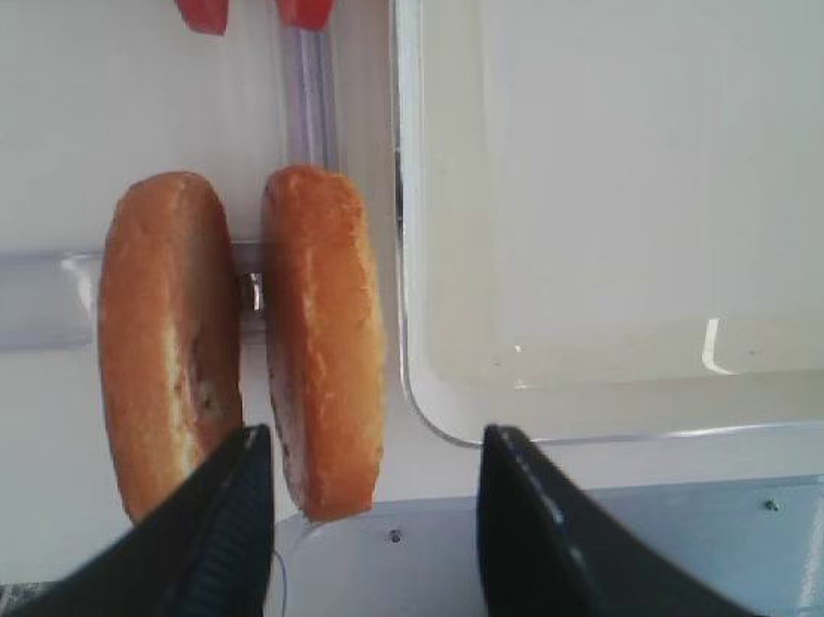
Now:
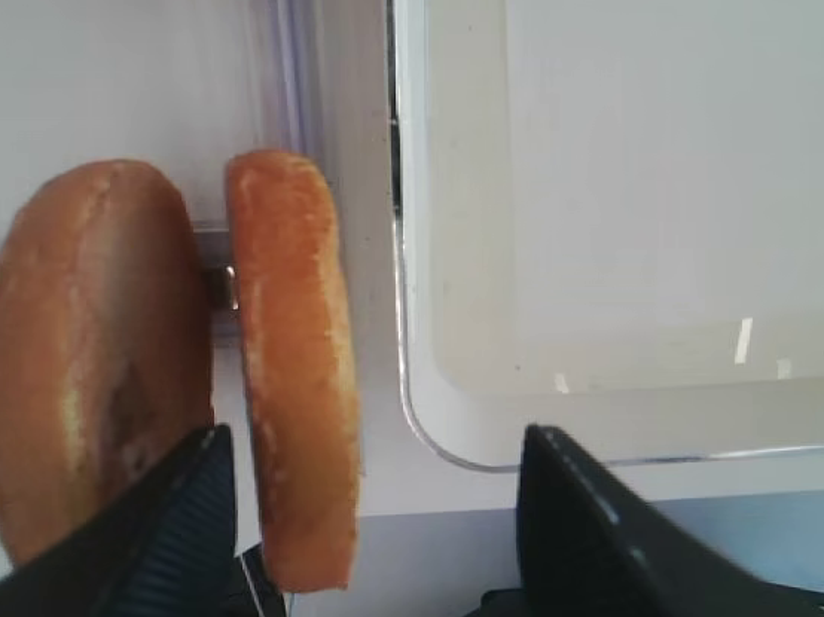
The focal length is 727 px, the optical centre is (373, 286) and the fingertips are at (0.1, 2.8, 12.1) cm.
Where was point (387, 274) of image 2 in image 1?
[389, 280]
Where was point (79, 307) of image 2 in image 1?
[174, 268]
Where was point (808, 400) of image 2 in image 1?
[740, 392]
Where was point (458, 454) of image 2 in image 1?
[450, 433]
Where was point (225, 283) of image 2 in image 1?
[250, 287]
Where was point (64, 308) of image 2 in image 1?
[164, 268]
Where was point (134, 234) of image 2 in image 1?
[201, 227]
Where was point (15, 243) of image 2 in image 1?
[122, 223]
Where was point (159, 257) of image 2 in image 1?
[214, 251]
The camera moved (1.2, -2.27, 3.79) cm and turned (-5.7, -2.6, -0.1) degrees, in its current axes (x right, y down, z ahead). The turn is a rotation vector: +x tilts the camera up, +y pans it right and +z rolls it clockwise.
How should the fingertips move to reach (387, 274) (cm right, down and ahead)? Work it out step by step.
Match in image 1: (389, 280)
Lens distortion: small
With the camera's turn undone = (389, 280) rotated by (5.7, 2.6, 0.1) degrees = (422, 207)
Shift in y = 207 − 274 = -67 px
Pixels from centre = 207 − 286 = -79 px
Depth = (focal length × move down − pixels from centre × move ahead) / shift = (727 × (-2.27) − (-79) × 3.79) / (-67) = (-1650.29 − (-299.41)) / (-67) = -1350.88 / (-67) = 20.2 cm
Right of the camera = (x − centre x) × depth / focal length = (387 − 373) × 20.2 / 727 = 0.4 cm
Down from the camera = (y − centre y) × depth / focal length = (274 − 286) × 20.2 / 727 = -0.3 cm
Offset = (right, down, depth) − fingertips = (0.4, -0.3, 20.2) − (0.1, 2.8, 12.1) = (0.3, -3.1, 8.1) cm
If I closed now, would that point be between the fingertips? no
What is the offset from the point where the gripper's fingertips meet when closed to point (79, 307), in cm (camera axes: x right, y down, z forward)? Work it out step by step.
Match in image 1: (174, 268)
Lens distortion: small
With the camera's turn undone = (174, 268) rotated by (5.7, 2.6, 0.1) degrees = (208, 195)
Shift in x = 208 − 79 = 129 px
Pixels from centre = 208 − 373 = -165 px
Depth = (focal length × move right − pixels from centre × move ahead) / shift = (727 × 1.2 − (-165) × 3.79) / 129 = (872.4 − (-625.35)) / 129 = 1497.75 / 129 = 11.6 cm
Right of the camera = (x − centre x) × depth / focal length = (79 − 373) × 11.6 / 727 = -4.7 cm
Down from the camera = (y − centre y) × depth / focal length = (307 − 286) × 11.6 / 727 = 0.3 cm
Offset = (right, down, depth) − fingertips = (-4.7, 0.3, 11.6) − (0.1, 2.8, 12.1) = (-4.8, -2.5, -0.5) cm
If I closed now, would that point be between the fingertips? no
